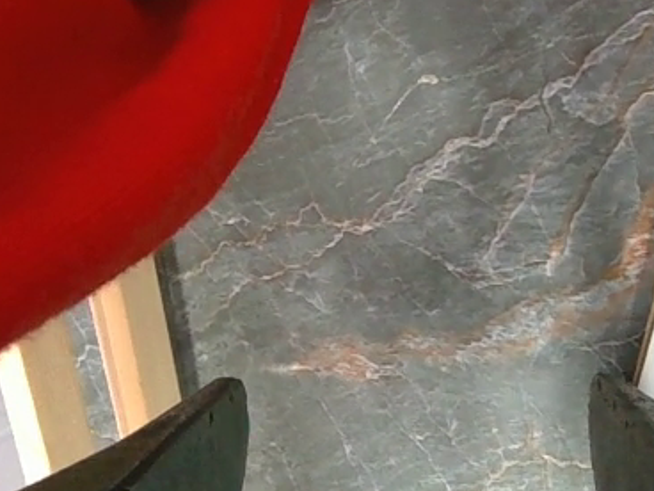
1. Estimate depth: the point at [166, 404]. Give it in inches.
Roughly 8.0 in
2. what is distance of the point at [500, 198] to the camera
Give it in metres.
Roughly 0.148 m
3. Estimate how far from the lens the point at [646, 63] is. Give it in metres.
Roughly 0.126 m
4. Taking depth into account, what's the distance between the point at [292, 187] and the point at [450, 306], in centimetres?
Roughly 4.5 cm
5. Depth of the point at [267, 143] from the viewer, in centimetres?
Roughly 17.8 cm
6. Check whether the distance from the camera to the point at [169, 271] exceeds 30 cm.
No
